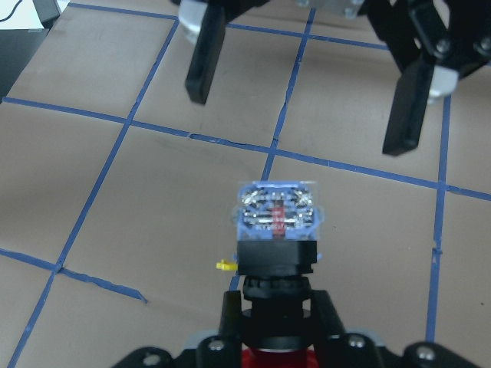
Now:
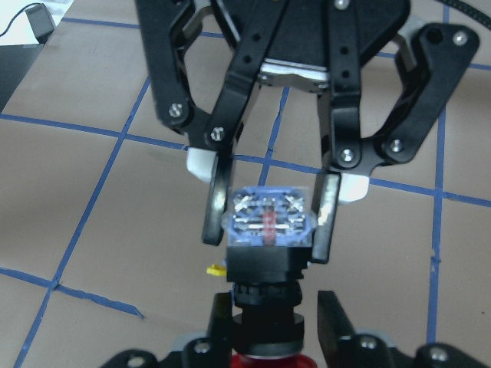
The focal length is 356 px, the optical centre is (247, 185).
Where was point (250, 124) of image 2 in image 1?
[256, 114]
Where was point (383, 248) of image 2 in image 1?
[385, 238]
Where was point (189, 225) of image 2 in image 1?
[193, 212]
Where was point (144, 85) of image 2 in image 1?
[151, 72]
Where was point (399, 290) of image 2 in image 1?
[400, 280]
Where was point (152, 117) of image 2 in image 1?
[159, 103]
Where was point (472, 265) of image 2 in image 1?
[473, 258]
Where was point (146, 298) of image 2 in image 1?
[149, 283]
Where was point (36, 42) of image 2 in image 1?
[41, 27]
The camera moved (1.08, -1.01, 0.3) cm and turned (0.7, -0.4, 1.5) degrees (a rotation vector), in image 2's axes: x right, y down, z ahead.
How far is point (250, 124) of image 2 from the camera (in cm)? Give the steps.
Same point in image 1: (256, 114)
Lens distortion: small
Corrected for the turn = (256, 114) rotated by (-0.7, 0.4, -1.5) degrees = (257, 118)
Disparity in x = 257 - 250 = 7 px, too small to triangulate
Depth by eye ~ 56.2 cm
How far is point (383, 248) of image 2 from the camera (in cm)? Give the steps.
Same point in image 1: (385, 238)
Lens distortion: small
Corrected for the turn = (385, 238) rotated by (-0.7, 0.4, -1.5) degrees = (390, 239)
Disparity in y = 239 - 248 = -9 px, too small to triangulate
Depth by eye ~ 46.2 cm
